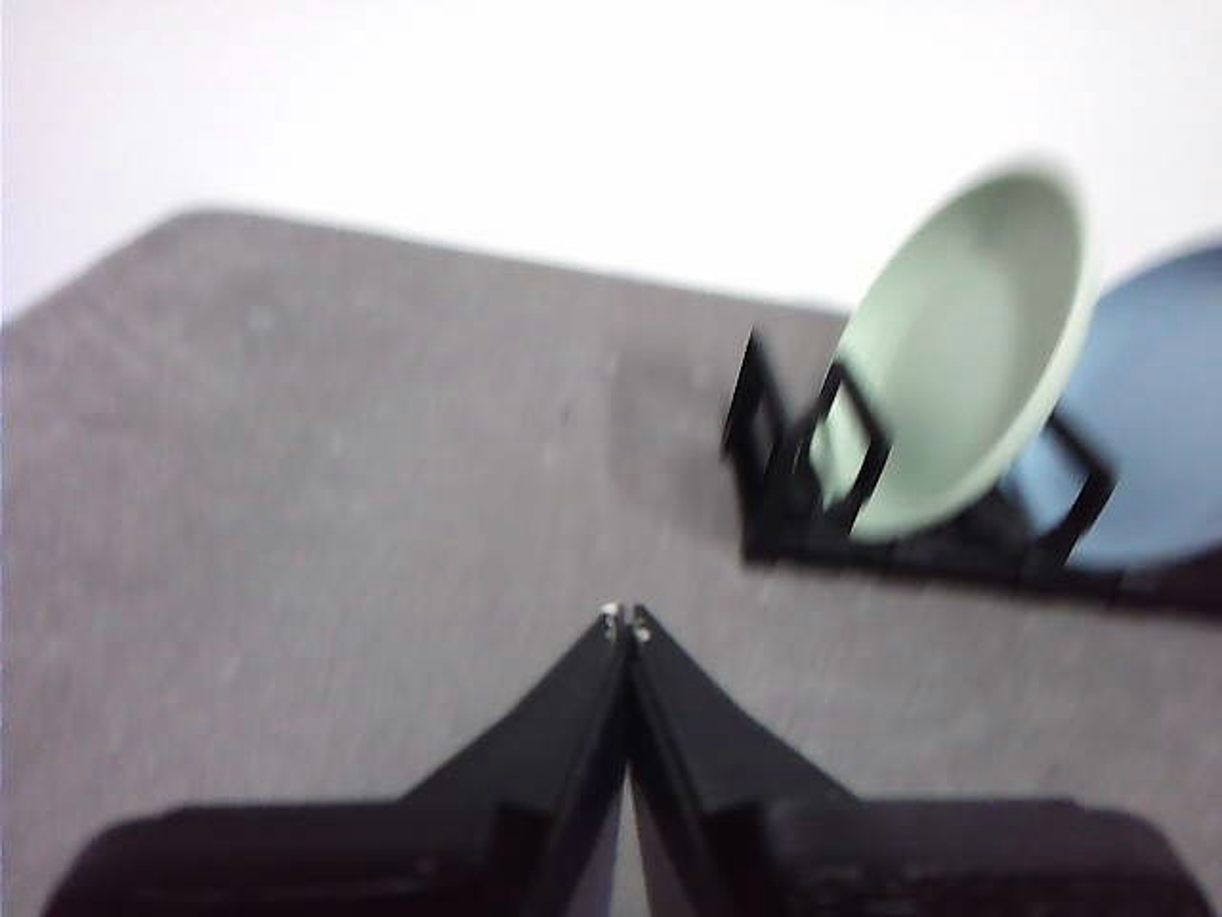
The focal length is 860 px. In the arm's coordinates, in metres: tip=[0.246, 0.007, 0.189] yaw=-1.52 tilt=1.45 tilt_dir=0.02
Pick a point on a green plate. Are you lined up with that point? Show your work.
Green plate: at (961, 344)
Going straight down, the gripper lands: below the picture
Offset right in the picture ≈ 0.196 m
Offset up in the picture ≈ 0.344 m
Picture right, in the arm's axes = (cos(yaw), sin(yaw)) = (cos(-1.52), sin(-1.52)) = (0.051, -0.999)
Picture up, in the arm's axes = (-sin(yaw), cos(yaw)) = (0.999, 0.051)
Move = offset right × picture right + offset up × picture up = 0.196 × (0.051, -0.999) + 0.344 × (0.999, 0.051) = (0.354, -0.178) m
New position = tip + move = (0.246, 0.007) + (0.354, -0.178) = (0.600, -0.171) m
Distance to move = √(0.354² + (-0.178)²) = 0.396 m
Lined up (within 0.02 m)? 0.396 ≥ 0.02, so no
